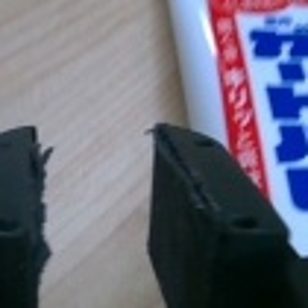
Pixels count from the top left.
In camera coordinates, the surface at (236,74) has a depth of 17.0 cm.
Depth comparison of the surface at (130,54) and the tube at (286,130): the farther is the surface at (130,54).
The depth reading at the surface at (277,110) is 16.6 cm.
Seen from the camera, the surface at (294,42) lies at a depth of 18.3 cm.
